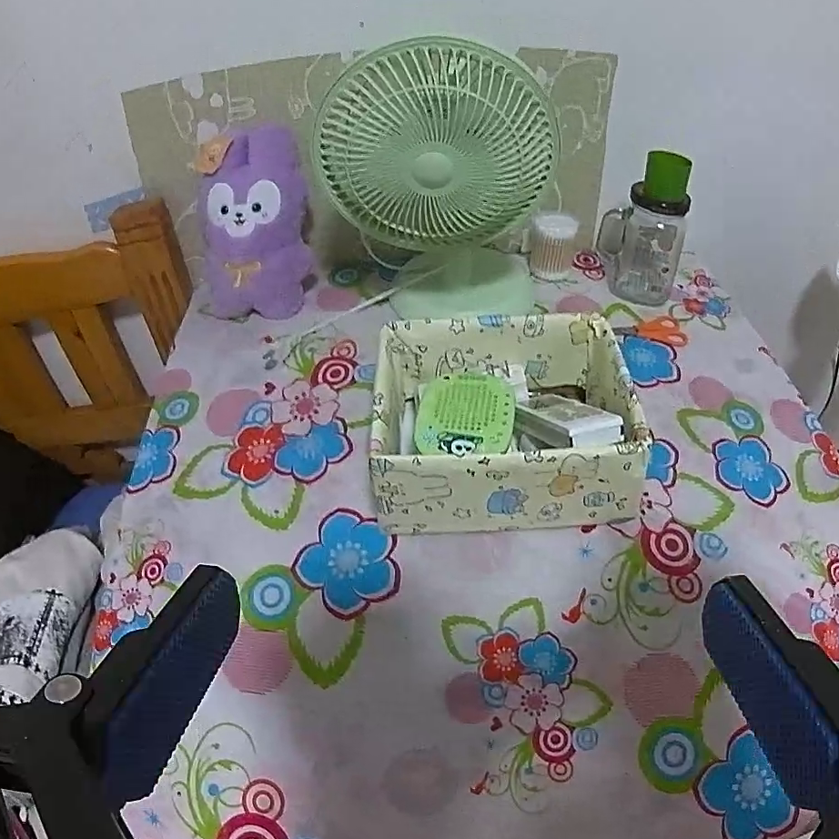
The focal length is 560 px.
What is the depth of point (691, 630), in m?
0.377
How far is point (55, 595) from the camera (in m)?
0.501
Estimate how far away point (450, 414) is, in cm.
42.1
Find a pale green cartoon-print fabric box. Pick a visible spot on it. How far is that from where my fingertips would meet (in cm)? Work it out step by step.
Where the fingertips would meet: at (466, 556), depth ~ 13.1 cm
Pale green cartoon-print fabric box: at (554, 488), depth ~ 39.6 cm
Forward = object depth - fingertip depth = 39.6 - 13.1 = 26.5 cm
Right of the fingertips ~ 6.3 cm
Down from the fingertips ~ 2.1 cm
Distance = sqrt(forward**2 + right**2 + down**2) = sqrt(26.5**2 + 6.3**2 + 2.1**2) = 27.3 cm
